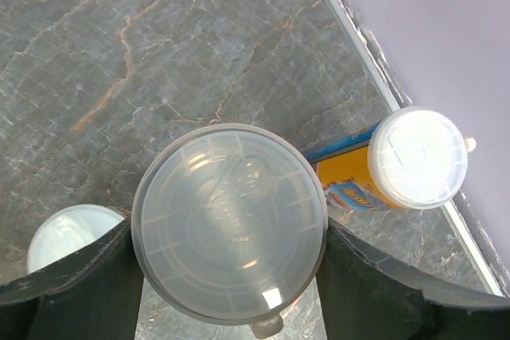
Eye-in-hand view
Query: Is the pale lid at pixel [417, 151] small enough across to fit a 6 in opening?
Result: Yes
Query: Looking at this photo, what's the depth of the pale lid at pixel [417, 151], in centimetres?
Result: 23 cm
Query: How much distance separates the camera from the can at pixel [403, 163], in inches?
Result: 9 in
